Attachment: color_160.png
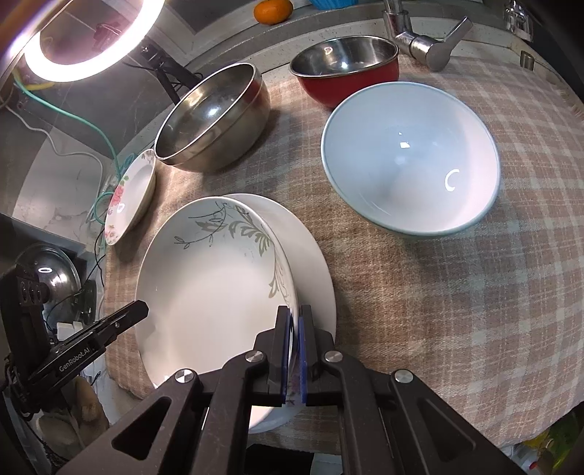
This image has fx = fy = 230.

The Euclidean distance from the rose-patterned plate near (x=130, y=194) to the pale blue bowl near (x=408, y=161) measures forty-five centimetres.
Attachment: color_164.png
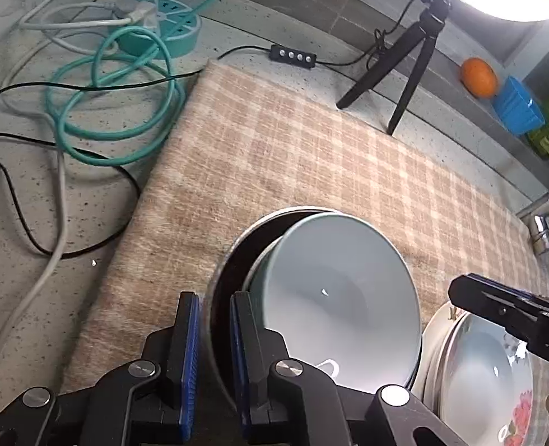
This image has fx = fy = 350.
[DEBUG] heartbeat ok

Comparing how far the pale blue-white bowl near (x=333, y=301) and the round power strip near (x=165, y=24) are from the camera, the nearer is the pale blue-white bowl.
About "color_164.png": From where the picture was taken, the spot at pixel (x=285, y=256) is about sixteen centimetres away.
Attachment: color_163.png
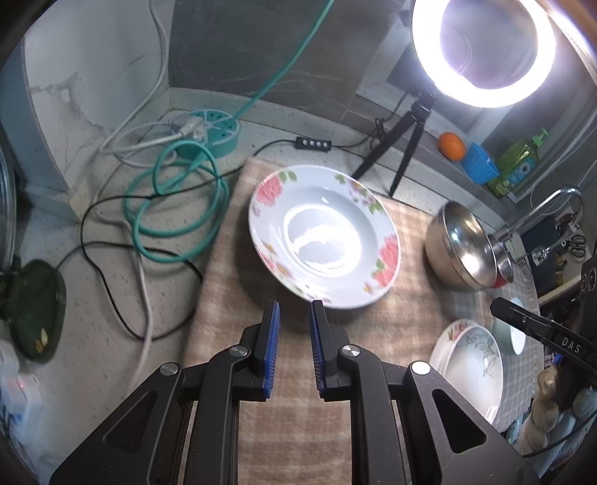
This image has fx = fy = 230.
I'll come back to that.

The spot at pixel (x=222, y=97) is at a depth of thirty-five centimetres.
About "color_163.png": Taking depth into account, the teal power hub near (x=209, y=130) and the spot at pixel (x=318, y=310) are thirty-three centimetres apart.
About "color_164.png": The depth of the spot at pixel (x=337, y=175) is thirty-four centimetres.
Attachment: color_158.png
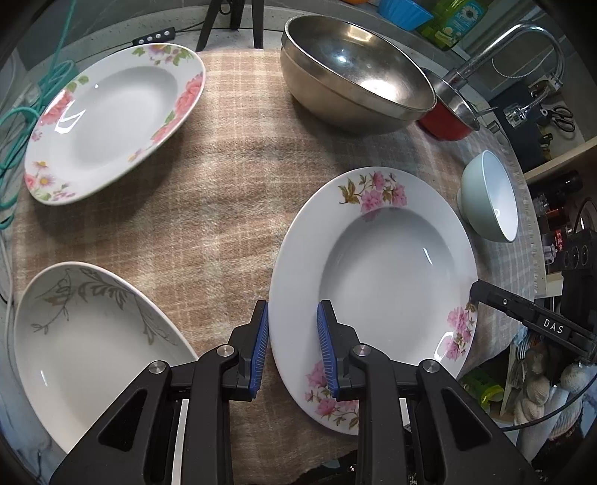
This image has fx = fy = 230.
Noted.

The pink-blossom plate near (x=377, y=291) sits sixteen centimetres from the camera.
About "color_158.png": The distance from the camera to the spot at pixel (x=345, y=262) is fifteen centimetres.
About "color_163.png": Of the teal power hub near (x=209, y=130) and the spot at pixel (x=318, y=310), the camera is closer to the spot at pixel (x=318, y=310).
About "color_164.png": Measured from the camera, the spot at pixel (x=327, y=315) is seventeen centimetres away.
